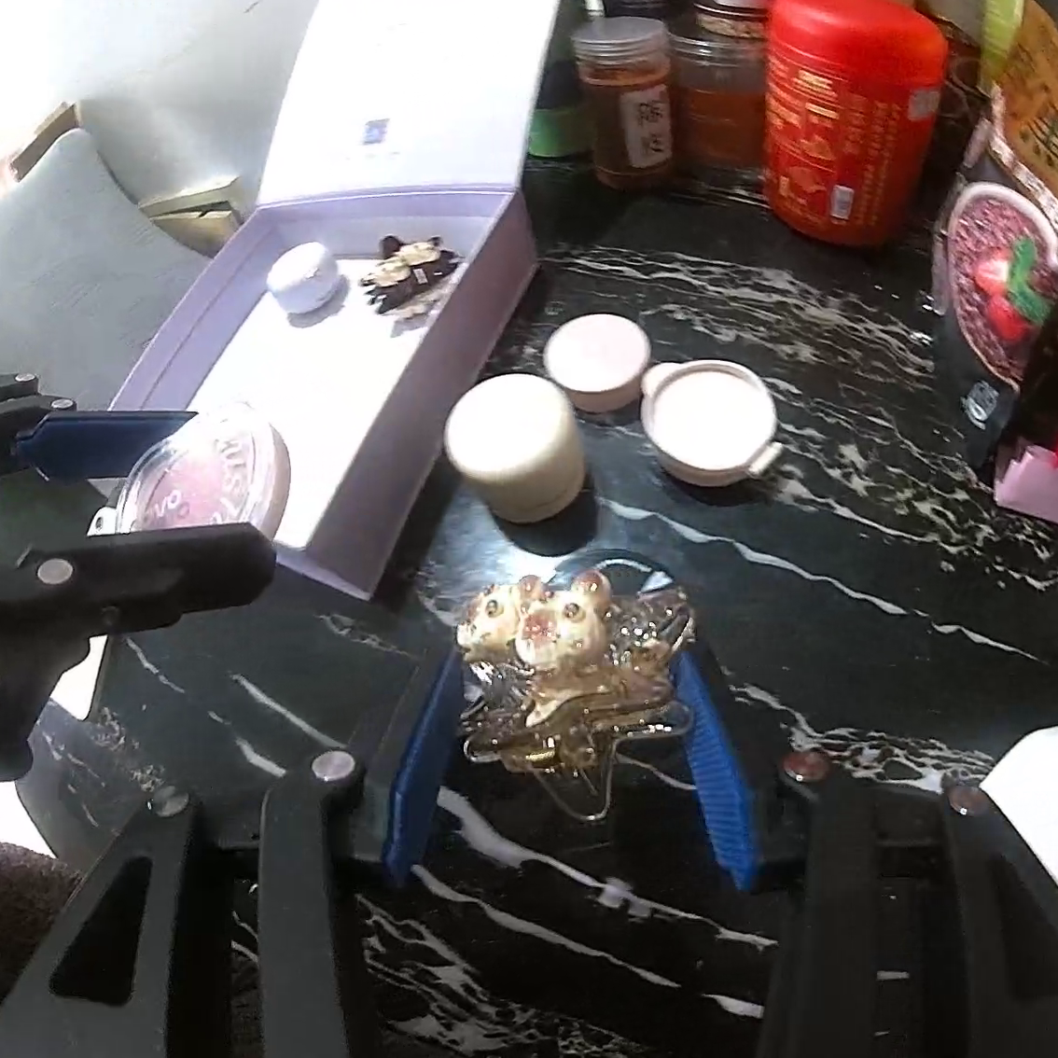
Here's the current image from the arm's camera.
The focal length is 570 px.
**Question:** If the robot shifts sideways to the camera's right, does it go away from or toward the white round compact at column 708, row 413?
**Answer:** Toward.

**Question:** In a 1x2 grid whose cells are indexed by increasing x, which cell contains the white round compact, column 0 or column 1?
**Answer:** Column 1.

